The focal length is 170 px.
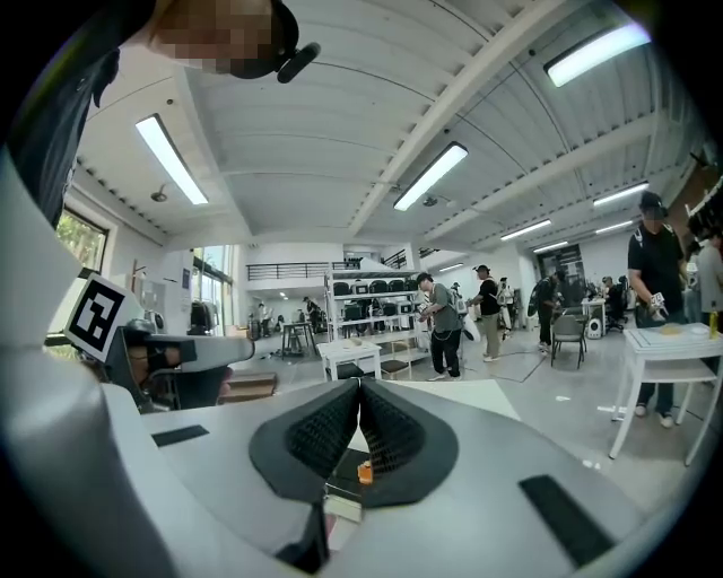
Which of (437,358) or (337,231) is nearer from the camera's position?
(437,358)

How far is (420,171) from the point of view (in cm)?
192.0

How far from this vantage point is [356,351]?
1.81m

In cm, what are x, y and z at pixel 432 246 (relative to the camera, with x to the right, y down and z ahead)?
(178.9, -119.5, 409.7)

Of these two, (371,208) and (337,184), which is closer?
(337,184)

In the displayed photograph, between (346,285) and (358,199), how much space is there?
55.44 inches

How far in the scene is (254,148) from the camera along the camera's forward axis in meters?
1.26

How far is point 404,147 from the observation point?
1455mm

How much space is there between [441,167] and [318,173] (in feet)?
4.65

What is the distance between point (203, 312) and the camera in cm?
324.7

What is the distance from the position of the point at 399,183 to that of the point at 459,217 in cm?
171.5

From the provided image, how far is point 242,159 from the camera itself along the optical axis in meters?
1.34

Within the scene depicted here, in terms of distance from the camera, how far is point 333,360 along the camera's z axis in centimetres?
168.4

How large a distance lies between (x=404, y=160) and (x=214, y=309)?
17.509 feet

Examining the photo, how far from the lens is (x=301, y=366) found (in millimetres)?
3099

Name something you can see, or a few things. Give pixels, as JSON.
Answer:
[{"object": "hall", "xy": [435, 322]}]

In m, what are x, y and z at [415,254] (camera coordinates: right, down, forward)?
(1.257, -0.920, 3.889)

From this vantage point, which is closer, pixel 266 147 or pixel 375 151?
pixel 266 147
